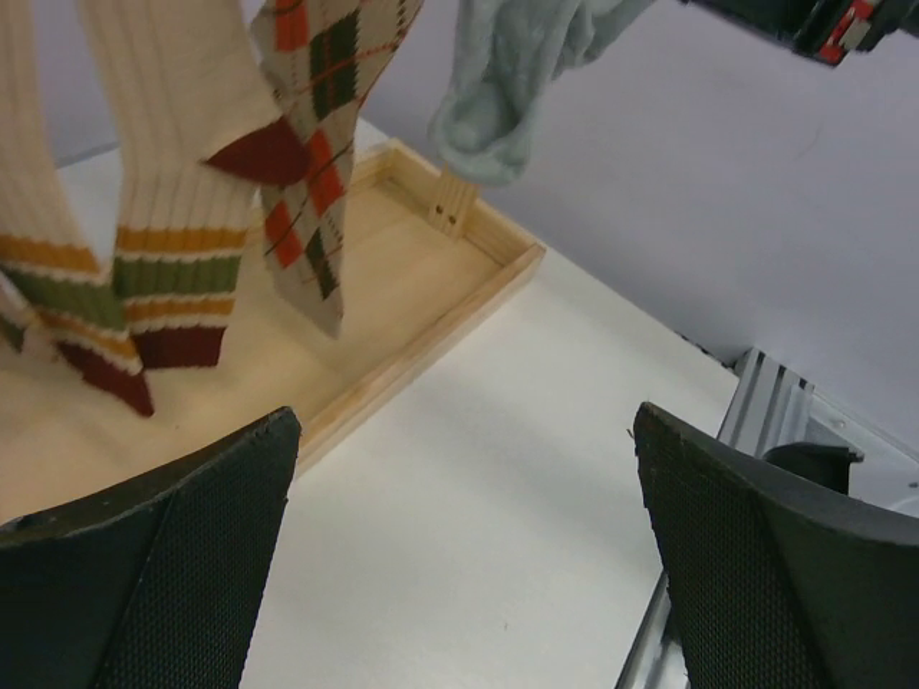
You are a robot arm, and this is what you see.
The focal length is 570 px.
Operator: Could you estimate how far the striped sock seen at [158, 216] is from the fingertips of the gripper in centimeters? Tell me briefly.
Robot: approx 23.2 centimetres
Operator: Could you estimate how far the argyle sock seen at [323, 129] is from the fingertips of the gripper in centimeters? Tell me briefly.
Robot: approx 20.3 centimetres
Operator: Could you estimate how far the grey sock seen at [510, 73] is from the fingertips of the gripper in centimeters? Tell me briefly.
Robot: approx 16.9 centimetres
